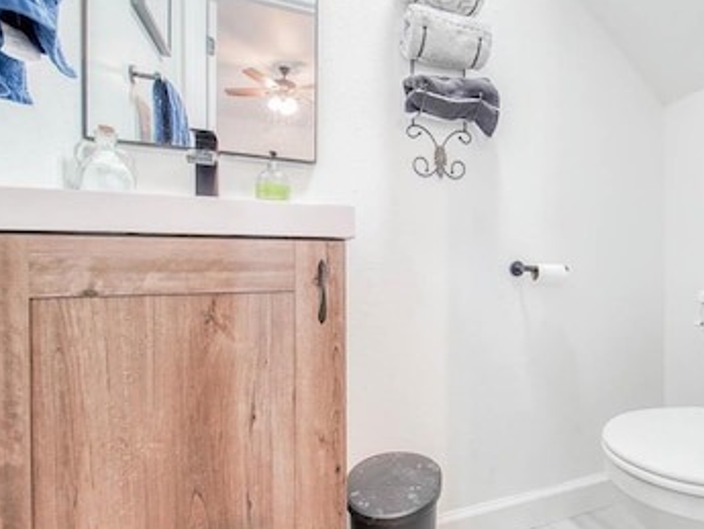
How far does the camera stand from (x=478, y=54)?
1.18 metres

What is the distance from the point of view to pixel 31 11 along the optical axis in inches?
22.9

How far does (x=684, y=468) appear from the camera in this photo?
643 mm

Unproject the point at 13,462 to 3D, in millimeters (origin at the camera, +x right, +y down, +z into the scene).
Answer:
(-391, 245, 584)

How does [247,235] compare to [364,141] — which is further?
[364,141]

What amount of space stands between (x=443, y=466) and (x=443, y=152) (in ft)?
3.07

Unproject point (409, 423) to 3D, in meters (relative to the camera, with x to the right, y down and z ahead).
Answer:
(0.19, 0.46, 1.17)

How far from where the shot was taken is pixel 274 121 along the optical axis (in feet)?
3.76

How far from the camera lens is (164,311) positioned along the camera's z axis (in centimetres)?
63

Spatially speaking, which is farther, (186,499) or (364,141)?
(364,141)

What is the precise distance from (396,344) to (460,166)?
561 millimetres

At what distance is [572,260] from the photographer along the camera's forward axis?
1304 millimetres

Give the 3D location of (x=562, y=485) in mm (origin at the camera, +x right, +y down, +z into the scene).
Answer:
(727, 751, 1246)

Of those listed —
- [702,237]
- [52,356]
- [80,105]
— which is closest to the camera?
[52,356]

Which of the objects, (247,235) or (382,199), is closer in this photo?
(247,235)

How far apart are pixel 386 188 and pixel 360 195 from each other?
78 mm

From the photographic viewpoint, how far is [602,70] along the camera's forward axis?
1375mm

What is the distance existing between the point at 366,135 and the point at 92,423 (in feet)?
2.96

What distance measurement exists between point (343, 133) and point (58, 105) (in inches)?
23.1

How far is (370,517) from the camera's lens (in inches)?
32.0

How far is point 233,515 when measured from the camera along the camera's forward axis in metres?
0.63

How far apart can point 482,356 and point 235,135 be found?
0.90 meters

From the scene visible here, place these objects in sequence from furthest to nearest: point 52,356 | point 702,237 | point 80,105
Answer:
point 702,237
point 80,105
point 52,356
